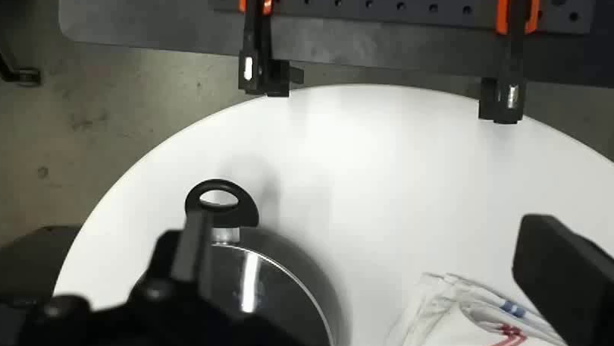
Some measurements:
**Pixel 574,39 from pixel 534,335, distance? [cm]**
About 31.4 cm

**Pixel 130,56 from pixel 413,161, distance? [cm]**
About 109.8 cm

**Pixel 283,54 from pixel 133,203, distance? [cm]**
About 32.7 cm

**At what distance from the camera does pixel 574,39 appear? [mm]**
About 516 mm

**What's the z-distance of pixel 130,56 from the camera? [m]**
About 1.507 m

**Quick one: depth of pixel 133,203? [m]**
About 0.745 m

